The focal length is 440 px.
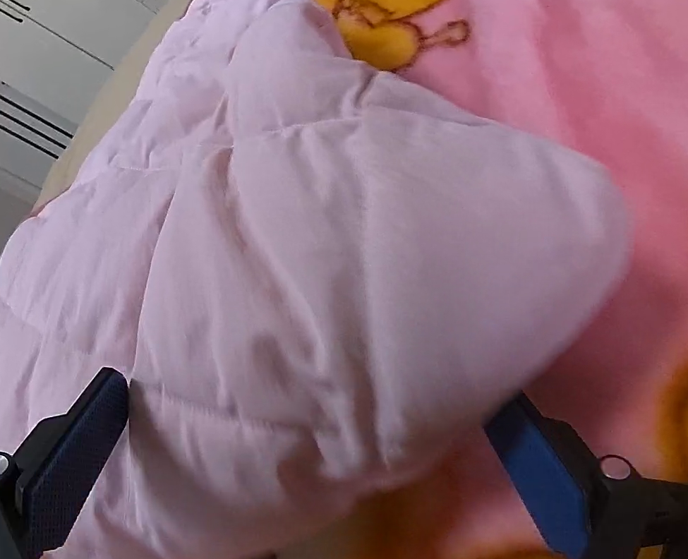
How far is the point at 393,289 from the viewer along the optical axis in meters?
0.08

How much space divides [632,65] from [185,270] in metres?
0.17

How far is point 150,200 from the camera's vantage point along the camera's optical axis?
13.4 cm

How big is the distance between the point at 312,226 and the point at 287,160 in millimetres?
21

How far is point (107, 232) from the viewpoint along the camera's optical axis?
0.462 ft

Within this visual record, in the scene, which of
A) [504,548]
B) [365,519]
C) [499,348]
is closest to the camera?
[499,348]

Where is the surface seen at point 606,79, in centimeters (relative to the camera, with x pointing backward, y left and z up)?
(-12.5, -9.9, 7.1)

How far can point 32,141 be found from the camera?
2471 mm

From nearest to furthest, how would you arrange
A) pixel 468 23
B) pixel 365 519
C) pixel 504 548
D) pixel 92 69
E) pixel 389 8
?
pixel 504 548
pixel 365 519
pixel 468 23
pixel 389 8
pixel 92 69

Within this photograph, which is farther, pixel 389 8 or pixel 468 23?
pixel 389 8

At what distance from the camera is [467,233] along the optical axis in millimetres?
80

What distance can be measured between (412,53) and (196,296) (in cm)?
18.2

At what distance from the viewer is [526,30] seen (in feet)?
0.50

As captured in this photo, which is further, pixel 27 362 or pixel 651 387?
pixel 27 362

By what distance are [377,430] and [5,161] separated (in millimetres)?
3588

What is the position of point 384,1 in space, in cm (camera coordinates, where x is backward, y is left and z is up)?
(-23.9, -3.1, 18.0)

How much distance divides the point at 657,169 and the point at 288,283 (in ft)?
0.38

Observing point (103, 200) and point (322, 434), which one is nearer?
point (322, 434)

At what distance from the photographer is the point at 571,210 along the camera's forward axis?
7.5 cm

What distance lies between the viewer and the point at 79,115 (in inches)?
79.90

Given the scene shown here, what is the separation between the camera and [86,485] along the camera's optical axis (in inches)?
3.13

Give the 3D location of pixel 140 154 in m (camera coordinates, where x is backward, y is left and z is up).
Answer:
(-0.162, 0.085, 0.052)
